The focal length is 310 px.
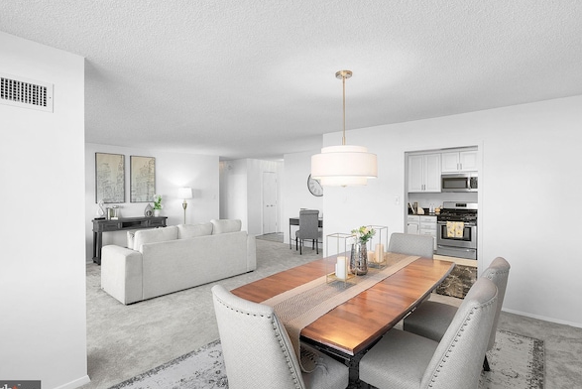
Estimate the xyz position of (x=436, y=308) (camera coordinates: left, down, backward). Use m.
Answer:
(-1.15, 0.89, -2.45)

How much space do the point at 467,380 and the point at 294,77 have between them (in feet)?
7.69

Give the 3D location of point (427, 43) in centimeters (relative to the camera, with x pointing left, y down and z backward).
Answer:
(-90, -100, -203)

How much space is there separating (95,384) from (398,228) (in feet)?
12.3

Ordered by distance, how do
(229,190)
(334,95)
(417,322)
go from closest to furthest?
(417,322) < (334,95) < (229,190)

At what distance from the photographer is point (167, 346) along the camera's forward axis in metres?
2.76

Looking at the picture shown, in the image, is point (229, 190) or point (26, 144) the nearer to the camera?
point (26, 144)

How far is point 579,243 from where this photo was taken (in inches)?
125

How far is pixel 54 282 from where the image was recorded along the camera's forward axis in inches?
82.0

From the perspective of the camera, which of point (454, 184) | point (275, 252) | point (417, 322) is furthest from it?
point (275, 252)

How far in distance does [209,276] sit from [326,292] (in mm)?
2982

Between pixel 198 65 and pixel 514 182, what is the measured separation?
353 cm

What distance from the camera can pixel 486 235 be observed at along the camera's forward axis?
367cm

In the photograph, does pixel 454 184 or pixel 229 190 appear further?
pixel 229 190

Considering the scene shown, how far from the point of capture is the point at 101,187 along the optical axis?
6.25 metres

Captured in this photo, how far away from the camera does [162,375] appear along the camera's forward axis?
2.33 metres

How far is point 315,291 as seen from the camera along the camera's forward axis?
206 centimetres

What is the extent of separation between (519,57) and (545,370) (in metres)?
2.37

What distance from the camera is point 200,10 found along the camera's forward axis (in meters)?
1.63

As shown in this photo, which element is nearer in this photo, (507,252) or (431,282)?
(431,282)

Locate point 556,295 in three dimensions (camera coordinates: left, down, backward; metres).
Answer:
(-2.80, 1.06, -3.30)

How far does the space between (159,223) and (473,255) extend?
6189 mm

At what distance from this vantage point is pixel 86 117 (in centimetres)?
403
